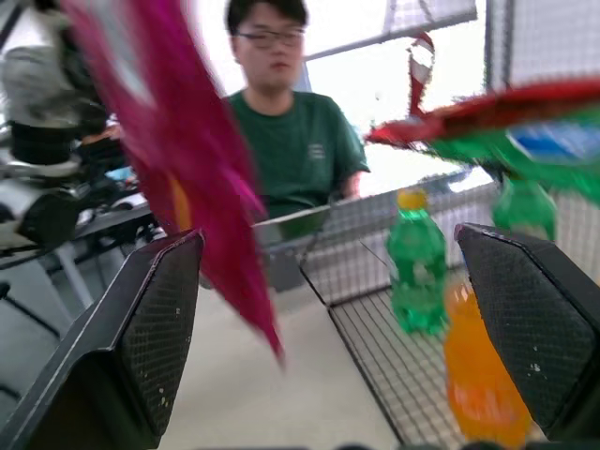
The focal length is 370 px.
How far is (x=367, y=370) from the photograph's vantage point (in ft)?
1.202

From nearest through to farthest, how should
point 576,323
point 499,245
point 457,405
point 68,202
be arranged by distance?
1. point 576,323
2. point 499,245
3. point 457,405
4. point 68,202

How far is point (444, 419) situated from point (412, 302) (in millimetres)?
113

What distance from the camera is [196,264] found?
92 mm

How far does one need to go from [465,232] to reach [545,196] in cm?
34.3

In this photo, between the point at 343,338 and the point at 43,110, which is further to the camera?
the point at 343,338

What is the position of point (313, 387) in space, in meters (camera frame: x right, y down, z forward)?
(0.018, 0.159, 0.358)

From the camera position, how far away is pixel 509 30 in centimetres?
74.8

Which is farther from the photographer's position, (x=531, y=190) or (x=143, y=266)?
(x=531, y=190)

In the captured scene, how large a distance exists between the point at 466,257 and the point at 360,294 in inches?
15.43

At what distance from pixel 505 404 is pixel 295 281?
0.316 m

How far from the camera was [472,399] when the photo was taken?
25.9 cm

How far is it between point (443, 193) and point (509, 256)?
55.8 centimetres

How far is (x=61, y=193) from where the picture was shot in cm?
35.5

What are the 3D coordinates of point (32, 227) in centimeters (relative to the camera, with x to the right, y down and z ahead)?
(-24.6, 0.3, 34.0)

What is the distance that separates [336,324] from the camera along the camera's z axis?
1.445 ft

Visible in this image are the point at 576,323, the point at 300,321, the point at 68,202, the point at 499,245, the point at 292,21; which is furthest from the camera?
the point at 292,21

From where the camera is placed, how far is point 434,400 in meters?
0.320

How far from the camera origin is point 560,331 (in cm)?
6.5

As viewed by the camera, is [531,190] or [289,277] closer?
[531,190]

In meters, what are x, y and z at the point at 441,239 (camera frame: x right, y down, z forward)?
(0.144, 0.015, 0.366)

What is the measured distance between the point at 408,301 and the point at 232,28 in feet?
2.426

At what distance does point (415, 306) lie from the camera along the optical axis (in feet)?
1.251
